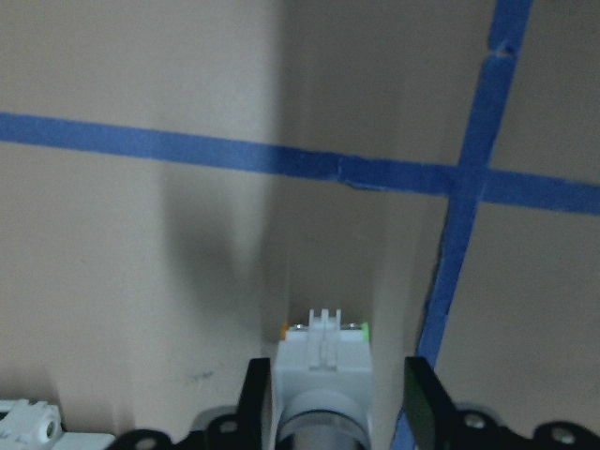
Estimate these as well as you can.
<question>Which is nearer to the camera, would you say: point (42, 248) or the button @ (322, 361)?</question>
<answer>button @ (322, 361)</answer>
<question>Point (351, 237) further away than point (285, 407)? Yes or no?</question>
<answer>yes</answer>
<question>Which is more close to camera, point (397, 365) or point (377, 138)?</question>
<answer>point (377, 138)</answer>
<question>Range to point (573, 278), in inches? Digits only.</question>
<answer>6.0</answer>
